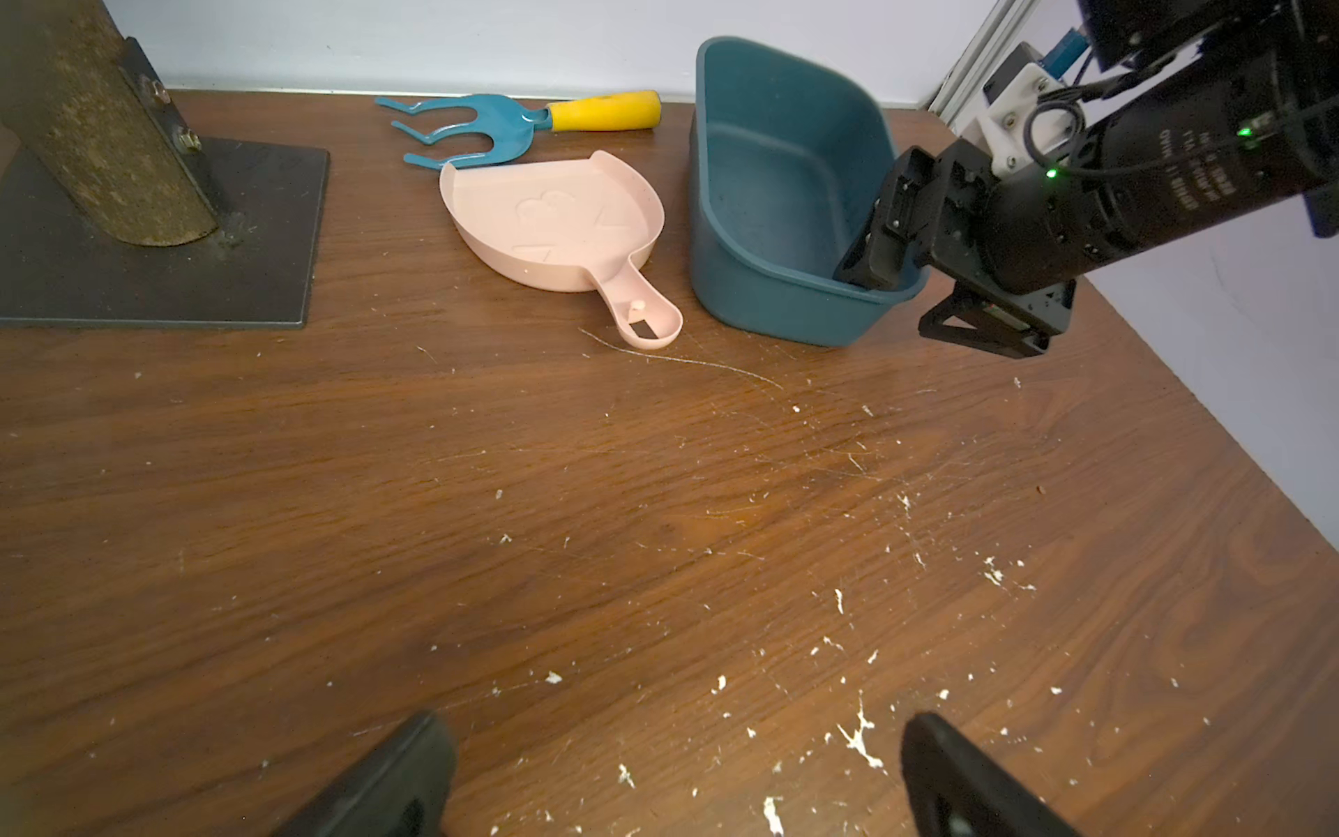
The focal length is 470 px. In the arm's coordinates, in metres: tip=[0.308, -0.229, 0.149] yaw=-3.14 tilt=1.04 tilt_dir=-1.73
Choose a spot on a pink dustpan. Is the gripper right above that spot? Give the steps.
Pink dustpan: pixel (560, 222)
Where the gripper would land: (591, 744)
Error right in the picture ≈ -0.051 m
Error up in the picture ≈ 0.308 m
Picture right, in the arm's axes = (cos(yaw), sin(yaw)) = (cos(-3.14), sin(-3.14)) = (-1.000, -0.002)
Picture up, in the arm's axes = (-sin(yaw), cos(yaw)) = (0.002, -1.000)
Move = error right × picture right + error up × picture up = -0.051 × (-1.000, -0.002) + 0.308 × (0.002, -1.000) = (0.052, -0.308) m
Goal = tip + move = (0.308, -0.229) + (0.052, -0.308) = (0.360, -0.537) m
Distance to move = √(0.052² + (-0.308)²) = 0.312 m
Lined up (within 0.02 m)? 0.312 ≥ 0.02, so no
